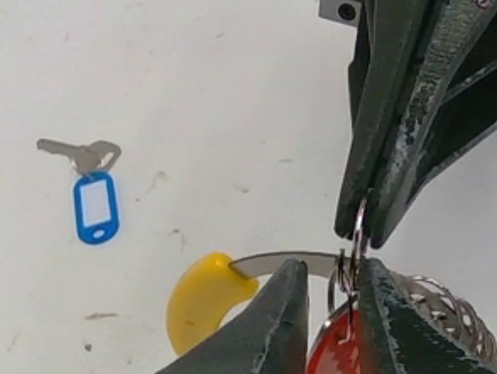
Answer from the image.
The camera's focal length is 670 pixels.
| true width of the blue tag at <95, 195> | 23 millimeters |
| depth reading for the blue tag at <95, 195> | 360 millimeters |
